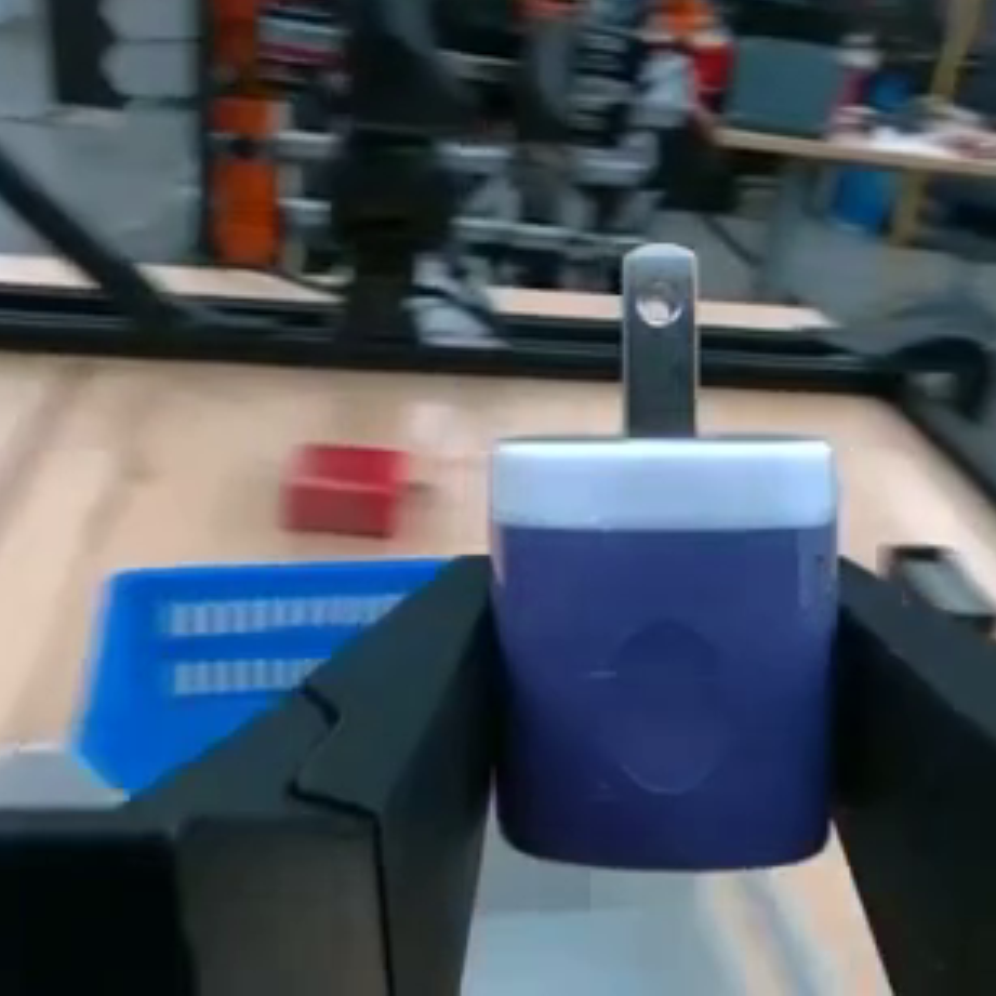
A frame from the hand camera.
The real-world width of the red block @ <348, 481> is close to fifty-four millimetres.
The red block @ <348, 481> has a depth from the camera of five hundred two millimetres.
